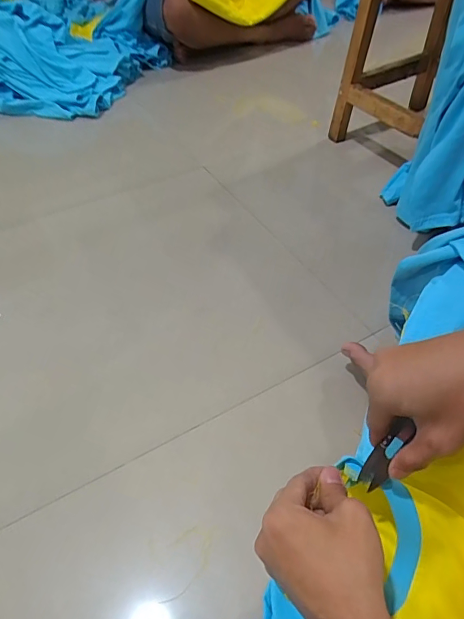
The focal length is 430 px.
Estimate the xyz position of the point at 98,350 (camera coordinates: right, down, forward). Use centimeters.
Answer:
(-20.6, 7.0, 69.8)

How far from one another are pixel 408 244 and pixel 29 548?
784 mm

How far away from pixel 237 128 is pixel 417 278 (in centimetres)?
123.3

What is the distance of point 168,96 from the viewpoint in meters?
1.480

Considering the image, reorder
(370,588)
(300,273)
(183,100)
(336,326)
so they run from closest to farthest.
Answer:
(370,588), (336,326), (300,273), (183,100)

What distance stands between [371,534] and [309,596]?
56 millimetres

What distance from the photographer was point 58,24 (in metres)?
1.300

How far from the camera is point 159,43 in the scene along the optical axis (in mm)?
1461

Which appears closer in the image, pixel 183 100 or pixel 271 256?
pixel 271 256

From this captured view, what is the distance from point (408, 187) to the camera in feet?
2.730

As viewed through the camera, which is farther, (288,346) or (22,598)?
(288,346)

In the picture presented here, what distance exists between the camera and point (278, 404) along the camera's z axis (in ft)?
1.967

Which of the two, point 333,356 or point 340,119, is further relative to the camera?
point 340,119

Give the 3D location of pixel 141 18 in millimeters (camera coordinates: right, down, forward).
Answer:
(-265, -868, 1440)

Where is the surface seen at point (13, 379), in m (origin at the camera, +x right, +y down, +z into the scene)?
(-0.325, 0.111, 0.674)

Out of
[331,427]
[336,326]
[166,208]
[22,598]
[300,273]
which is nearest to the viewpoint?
[22,598]

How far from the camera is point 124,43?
1.450 meters

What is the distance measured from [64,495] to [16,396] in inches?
7.97

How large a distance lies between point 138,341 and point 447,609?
1.769ft

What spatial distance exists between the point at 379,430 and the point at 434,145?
0.597 m

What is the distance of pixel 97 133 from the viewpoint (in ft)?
4.263

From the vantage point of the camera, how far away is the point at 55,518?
505 mm

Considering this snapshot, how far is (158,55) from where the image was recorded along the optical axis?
58.73 inches
